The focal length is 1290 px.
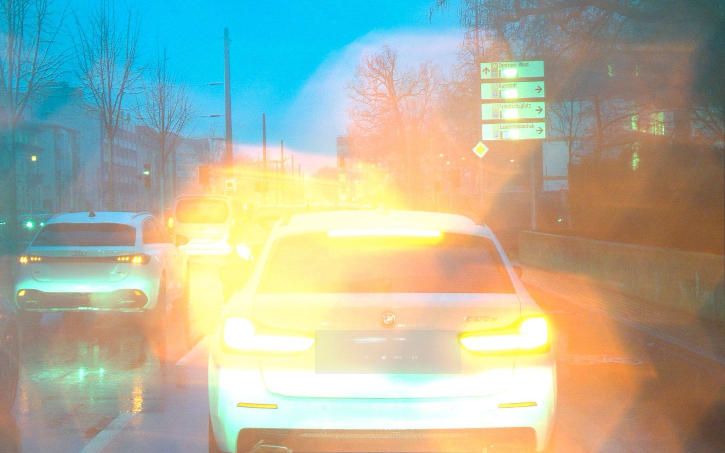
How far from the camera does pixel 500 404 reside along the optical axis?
6.13 m

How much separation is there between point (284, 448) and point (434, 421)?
72cm

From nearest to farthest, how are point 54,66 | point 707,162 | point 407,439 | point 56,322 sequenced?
1. point 407,439
2. point 56,322
3. point 707,162
4. point 54,66

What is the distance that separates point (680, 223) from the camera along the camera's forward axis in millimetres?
23762

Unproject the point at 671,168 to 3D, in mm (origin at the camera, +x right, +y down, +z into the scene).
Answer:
(5718, -979, 23738)

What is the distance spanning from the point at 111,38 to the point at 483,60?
1012cm

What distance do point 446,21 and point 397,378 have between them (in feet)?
125

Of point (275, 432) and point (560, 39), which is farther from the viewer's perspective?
point (560, 39)

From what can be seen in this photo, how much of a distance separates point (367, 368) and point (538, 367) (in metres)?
0.81

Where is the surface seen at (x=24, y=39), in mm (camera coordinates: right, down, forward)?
(-6258, -3375, 24111)

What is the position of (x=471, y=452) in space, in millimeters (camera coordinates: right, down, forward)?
(524, 1081, 6091)

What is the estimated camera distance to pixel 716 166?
67.9 ft

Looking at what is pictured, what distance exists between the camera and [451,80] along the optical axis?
36.0m

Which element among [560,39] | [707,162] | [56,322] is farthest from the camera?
[560,39]

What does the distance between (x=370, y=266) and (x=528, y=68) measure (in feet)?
99.2

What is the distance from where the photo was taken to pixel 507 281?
617 centimetres

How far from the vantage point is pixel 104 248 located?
15.7m

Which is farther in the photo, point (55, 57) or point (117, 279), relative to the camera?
point (55, 57)

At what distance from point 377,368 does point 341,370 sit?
17cm

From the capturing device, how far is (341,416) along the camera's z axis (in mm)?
6069

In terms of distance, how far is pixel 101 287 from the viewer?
1562 cm

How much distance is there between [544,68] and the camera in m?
35.7

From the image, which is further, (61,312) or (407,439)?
(61,312)
